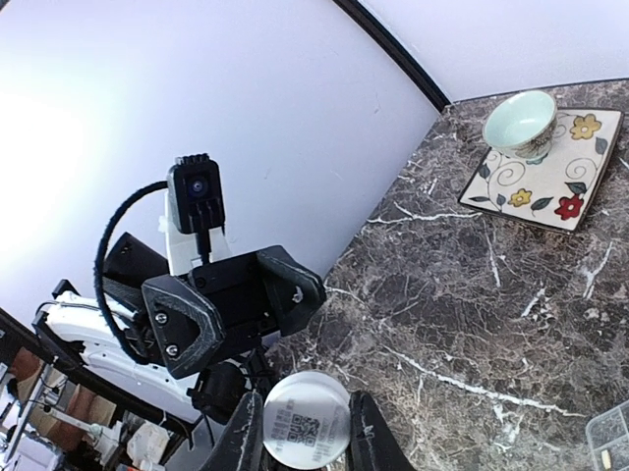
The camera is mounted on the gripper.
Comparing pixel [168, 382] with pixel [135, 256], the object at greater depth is pixel [168, 382].
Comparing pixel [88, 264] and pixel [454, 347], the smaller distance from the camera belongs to pixel [454, 347].
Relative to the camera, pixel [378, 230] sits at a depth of 0.633 meters.
